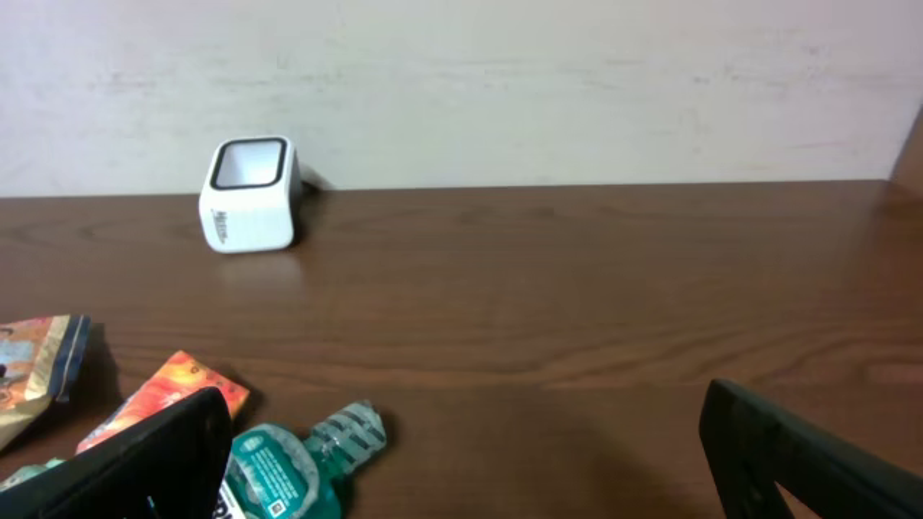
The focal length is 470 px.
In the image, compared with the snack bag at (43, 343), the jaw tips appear lower.
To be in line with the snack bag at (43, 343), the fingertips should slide 27.5 centimetres left.
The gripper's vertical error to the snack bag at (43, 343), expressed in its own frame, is 10.9 centimetres down.
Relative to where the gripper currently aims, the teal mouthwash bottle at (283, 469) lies 8.4 centimetres left and 11.5 centimetres down.
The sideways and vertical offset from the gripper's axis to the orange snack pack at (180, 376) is 16.5 centimetres left and 10.8 centimetres down.
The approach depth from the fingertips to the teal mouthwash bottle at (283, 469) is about 8.9 centimetres.
